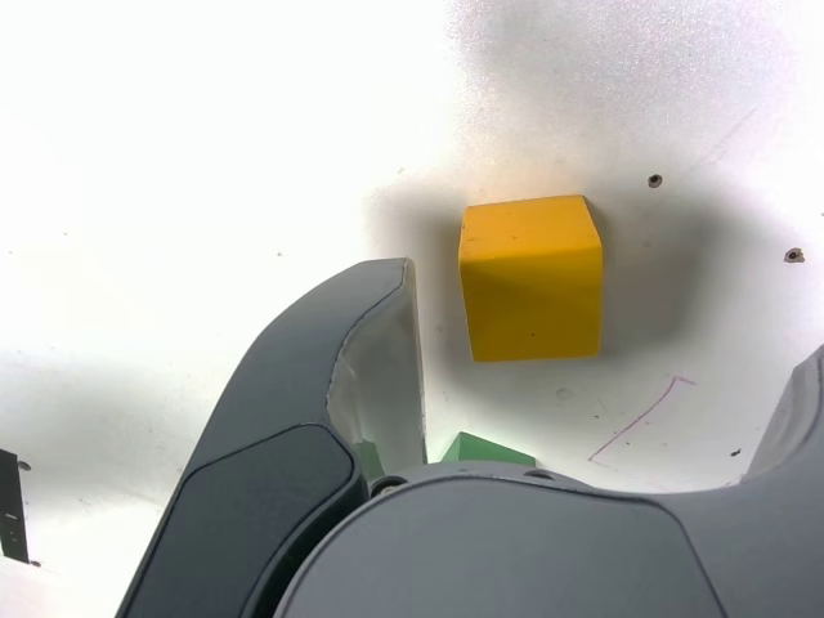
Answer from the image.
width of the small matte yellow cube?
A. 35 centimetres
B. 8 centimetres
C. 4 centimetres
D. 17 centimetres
C
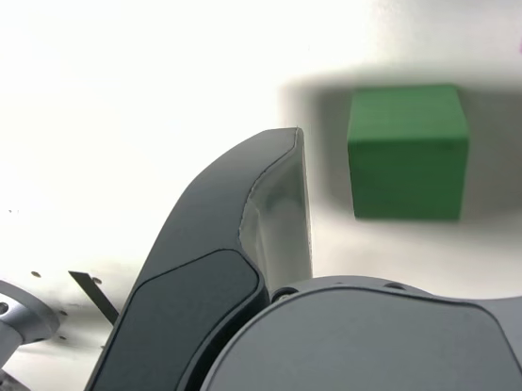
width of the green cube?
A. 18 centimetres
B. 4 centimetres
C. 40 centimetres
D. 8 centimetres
B
